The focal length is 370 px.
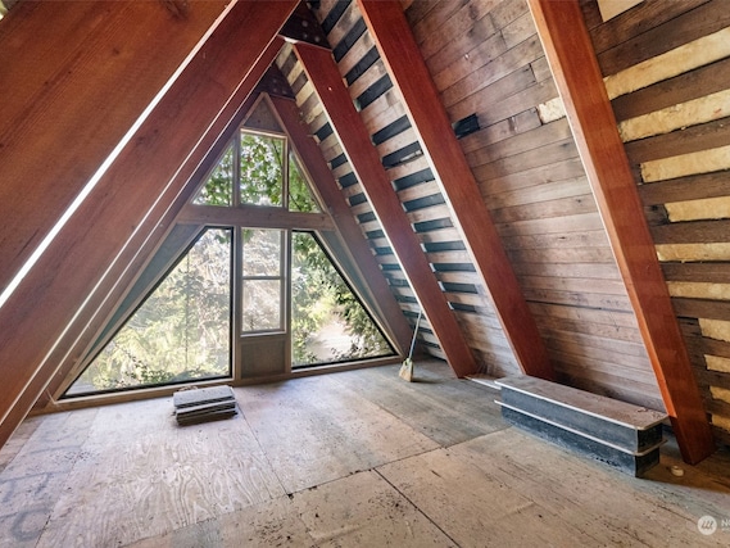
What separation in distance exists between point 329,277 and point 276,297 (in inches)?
26.8

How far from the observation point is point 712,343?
2.04 m

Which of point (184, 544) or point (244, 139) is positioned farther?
point (244, 139)

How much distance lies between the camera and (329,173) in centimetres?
419

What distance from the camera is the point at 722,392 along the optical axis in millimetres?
2158

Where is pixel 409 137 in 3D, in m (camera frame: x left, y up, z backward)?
(-0.36, 1.05, -2.83)

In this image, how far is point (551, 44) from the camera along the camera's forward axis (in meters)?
1.58

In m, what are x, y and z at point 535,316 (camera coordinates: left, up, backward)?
(-1.47, -0.36, -3.09)

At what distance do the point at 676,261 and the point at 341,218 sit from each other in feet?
10.4

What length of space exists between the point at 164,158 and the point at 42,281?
44 centimetres

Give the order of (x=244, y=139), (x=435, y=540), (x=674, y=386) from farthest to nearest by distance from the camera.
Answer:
1. (x=244, y=139)
2. (x=674, y=386)
3. (x=435, y=540)

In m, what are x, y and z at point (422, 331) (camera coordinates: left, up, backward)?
(-0.77, -0.76, -4.79)

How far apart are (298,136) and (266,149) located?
0.43 m

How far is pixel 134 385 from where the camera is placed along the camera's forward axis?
3704 millimetres

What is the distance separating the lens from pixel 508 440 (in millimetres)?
2593

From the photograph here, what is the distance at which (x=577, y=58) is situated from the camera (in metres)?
1.63

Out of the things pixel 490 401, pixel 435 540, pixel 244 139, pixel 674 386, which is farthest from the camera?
pixel 244 139

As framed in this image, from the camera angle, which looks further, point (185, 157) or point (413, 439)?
point (413, 439)

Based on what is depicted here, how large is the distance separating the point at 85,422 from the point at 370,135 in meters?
3.36

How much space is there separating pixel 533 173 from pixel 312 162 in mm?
2533

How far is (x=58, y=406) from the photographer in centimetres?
339

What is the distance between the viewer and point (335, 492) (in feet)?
6.77

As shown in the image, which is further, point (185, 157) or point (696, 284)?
point (696, 284)
